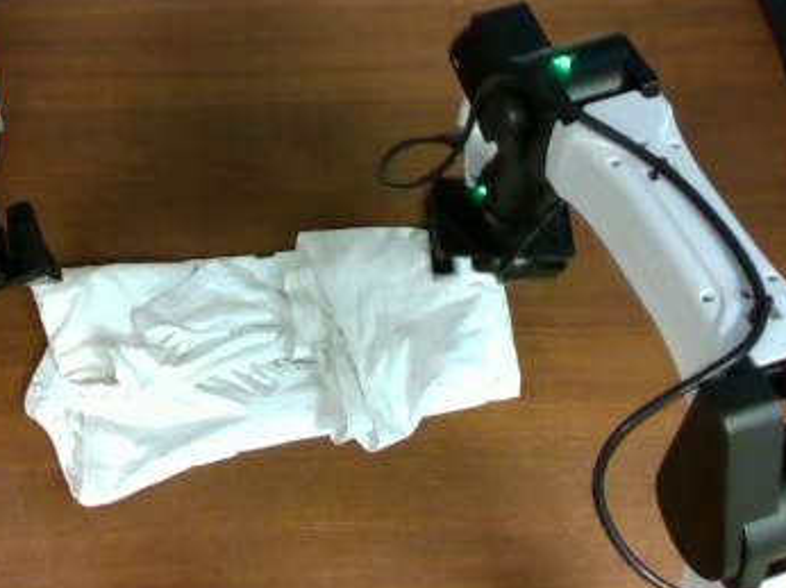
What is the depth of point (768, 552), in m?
0.51
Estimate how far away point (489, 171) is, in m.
0.71
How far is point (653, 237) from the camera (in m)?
0.53
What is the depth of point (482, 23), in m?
0.68
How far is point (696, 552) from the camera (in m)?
0.53
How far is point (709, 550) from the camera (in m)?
0.51
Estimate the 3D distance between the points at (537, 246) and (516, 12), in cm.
17.0
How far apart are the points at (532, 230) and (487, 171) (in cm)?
5.2
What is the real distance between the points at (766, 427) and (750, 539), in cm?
6.8
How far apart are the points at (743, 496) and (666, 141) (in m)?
0.19
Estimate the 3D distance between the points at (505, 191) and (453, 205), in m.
0.07
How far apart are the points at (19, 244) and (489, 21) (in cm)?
37.3
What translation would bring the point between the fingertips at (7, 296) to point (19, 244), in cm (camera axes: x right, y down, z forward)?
3.2, -3.9, -8.5
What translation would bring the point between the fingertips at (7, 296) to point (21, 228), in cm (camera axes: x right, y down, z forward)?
3.3, -5.1, -8.2
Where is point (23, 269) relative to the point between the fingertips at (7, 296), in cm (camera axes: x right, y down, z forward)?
3.8, -2.0, -9.3
